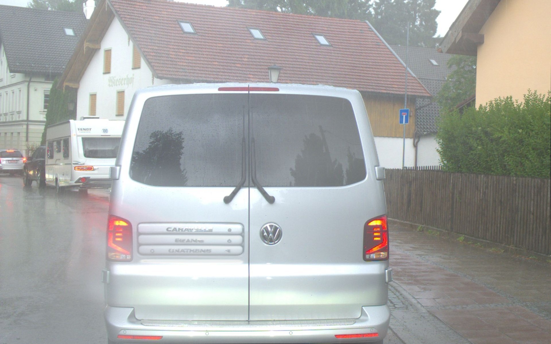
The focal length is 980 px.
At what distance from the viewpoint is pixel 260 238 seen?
5.93m

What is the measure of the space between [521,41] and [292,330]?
1642 centimetres

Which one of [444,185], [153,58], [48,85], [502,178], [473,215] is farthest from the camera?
[48,85]

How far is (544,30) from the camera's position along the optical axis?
801 inches

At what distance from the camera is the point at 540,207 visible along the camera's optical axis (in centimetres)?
1330

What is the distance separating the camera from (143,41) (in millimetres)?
46801

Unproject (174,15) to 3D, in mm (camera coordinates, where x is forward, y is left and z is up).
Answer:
(50261, 5065, 7768)

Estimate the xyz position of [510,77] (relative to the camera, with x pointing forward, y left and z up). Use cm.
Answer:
(2143, -516, 197)

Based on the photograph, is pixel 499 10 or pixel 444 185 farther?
pixel 499 10

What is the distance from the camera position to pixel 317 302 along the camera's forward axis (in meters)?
5.92

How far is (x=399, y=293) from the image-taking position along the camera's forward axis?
230 inches

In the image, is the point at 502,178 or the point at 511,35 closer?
the point at 502,178

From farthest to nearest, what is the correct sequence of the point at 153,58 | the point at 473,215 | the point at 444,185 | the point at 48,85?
the point at 48,85 > the point at 153,58 > the point at 444,185 > the point at 473,215

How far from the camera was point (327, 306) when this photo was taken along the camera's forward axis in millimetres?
5888

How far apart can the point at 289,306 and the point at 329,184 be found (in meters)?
0.77

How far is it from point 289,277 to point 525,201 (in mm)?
8659

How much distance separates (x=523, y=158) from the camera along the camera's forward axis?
14.2m

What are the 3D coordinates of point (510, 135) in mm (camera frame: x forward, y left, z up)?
(14387, -3465, 482)

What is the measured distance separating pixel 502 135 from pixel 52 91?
5817 centimetres

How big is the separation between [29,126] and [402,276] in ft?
219

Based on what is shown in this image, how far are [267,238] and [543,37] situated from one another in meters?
15.9

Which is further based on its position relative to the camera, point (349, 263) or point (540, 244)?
point (540, 244)

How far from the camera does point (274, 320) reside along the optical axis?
588 cm
